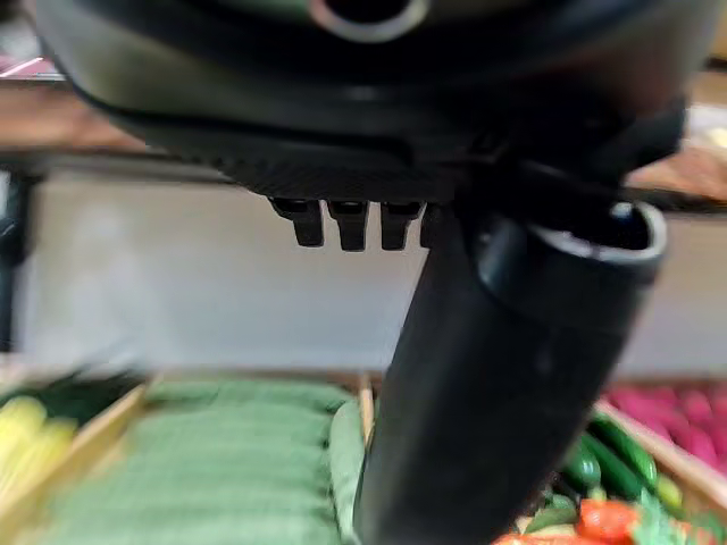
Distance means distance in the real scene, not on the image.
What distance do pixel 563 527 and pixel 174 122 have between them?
0.46 m

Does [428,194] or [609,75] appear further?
[428,194]

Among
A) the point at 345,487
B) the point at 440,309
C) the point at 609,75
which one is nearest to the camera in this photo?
the point at 609,75

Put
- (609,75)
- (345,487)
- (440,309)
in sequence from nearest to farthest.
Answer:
1. (609,75)
2. (440,309)
3. (345,487)

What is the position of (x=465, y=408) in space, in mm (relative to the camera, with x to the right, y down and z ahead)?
(15, 23, 63)

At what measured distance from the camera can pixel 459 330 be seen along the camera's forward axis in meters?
0.06

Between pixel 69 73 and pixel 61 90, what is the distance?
452mm

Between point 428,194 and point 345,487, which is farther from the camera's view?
point 345,487

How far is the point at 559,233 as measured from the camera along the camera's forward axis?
51 millimetres

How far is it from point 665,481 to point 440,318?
513mm

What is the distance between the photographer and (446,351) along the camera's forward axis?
6.2 centimetres

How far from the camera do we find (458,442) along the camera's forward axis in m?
0.07

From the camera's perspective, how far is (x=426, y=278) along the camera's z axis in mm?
70

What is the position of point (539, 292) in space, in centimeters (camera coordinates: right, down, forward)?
(2.4, 0.1, 5.2)

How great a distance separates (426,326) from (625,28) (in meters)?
0.05

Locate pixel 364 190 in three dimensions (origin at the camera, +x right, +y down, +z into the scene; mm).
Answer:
(-4, -20, 74)

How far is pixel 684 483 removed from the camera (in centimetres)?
38.9

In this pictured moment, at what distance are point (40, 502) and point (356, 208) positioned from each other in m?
0.48

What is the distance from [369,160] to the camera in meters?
0.05

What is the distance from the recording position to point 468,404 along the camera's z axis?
0.06 metres

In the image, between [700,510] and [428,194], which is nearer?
[428,194]

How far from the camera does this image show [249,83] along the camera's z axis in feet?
0.14

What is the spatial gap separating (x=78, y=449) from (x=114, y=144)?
1.190 feet
